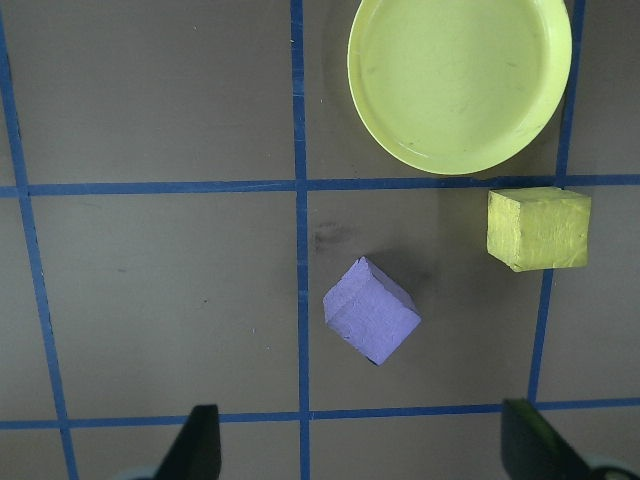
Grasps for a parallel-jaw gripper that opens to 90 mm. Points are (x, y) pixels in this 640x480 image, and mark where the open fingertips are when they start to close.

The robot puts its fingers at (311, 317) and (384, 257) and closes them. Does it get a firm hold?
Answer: Yes

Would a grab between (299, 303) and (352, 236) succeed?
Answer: No

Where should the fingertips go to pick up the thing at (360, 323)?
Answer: [[344, 347], [400, 269]]

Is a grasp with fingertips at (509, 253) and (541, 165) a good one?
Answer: No

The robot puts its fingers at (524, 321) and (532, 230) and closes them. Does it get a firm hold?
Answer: No

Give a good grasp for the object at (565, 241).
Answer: [[531, 272], [544, 174]]

